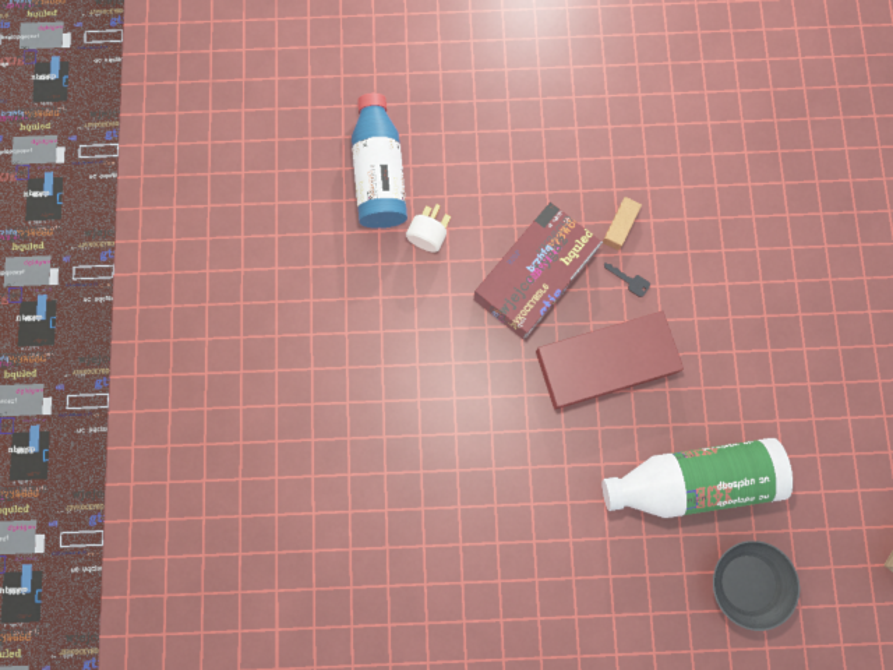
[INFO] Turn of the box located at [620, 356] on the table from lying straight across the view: 16 degrees
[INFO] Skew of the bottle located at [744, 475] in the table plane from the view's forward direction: 82 degrees
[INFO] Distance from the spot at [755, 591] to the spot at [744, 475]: 0.122 m
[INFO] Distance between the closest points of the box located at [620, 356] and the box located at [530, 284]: 0.016 m
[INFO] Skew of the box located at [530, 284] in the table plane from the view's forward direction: 41 degrees
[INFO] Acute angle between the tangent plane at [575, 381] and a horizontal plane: 0 degrees
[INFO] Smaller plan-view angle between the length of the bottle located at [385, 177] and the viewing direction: 5 degrees
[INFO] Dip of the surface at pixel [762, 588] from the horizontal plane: 0 degrees
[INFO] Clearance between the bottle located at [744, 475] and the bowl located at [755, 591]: 0.033 m
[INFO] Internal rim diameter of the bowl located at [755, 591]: 0.079 m
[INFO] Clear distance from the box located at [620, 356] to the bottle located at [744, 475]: 0.072 m
